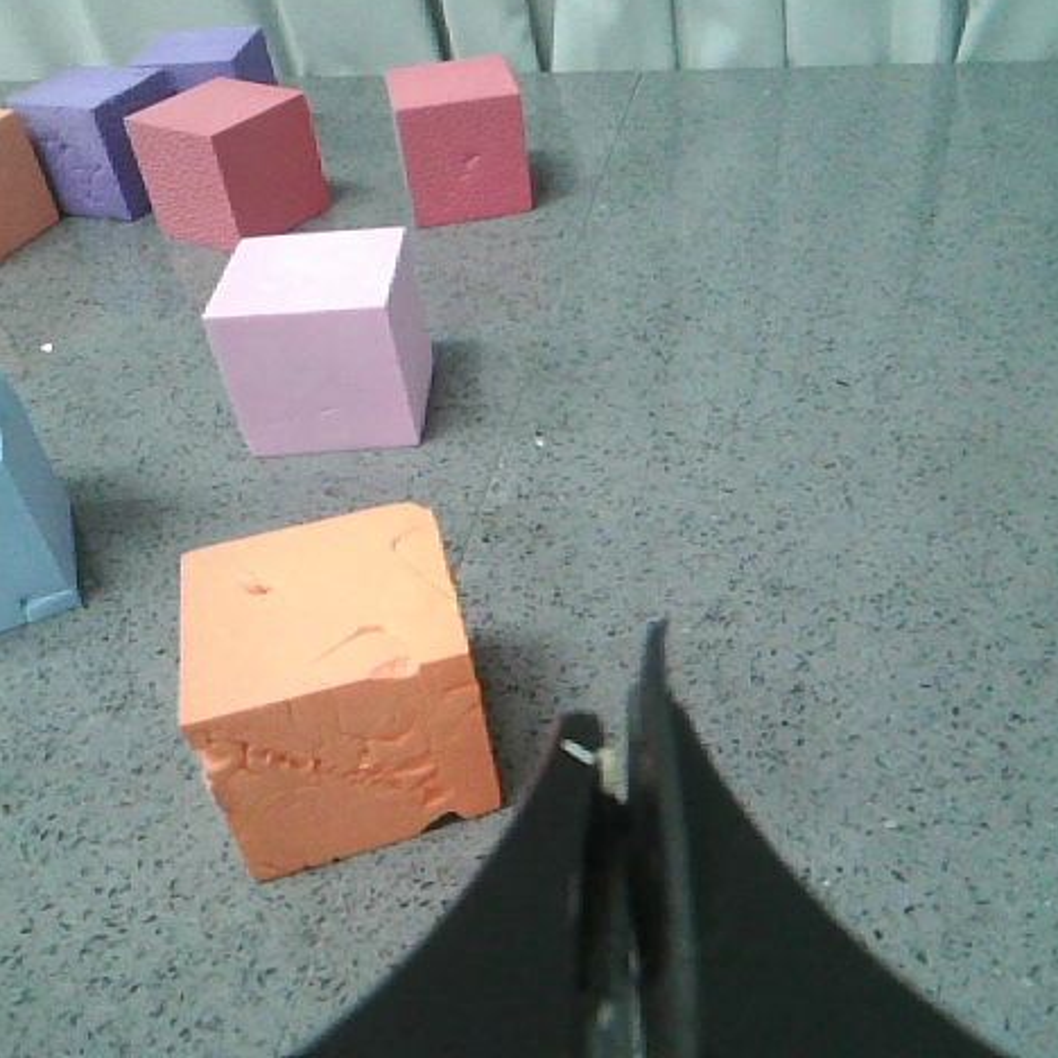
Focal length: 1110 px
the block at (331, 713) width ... 6.2 cm
